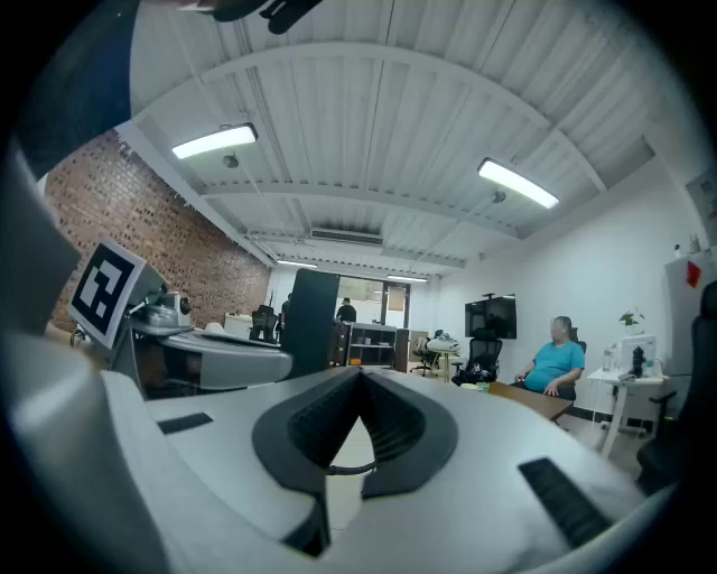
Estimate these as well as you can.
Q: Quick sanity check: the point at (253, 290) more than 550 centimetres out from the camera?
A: No
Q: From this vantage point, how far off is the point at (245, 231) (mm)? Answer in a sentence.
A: The camera sees the point at (245, 231) at a depth of 3502 millimetres.
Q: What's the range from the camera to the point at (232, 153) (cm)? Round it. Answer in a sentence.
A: In this image, the depth of the point at (232, 153) is roughly 162 centimetres.
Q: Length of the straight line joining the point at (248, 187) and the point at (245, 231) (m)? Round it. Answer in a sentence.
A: The point at (248, 187) and the point at (245, 231) are 1.65 metres apart.
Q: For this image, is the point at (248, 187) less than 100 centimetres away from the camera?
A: No
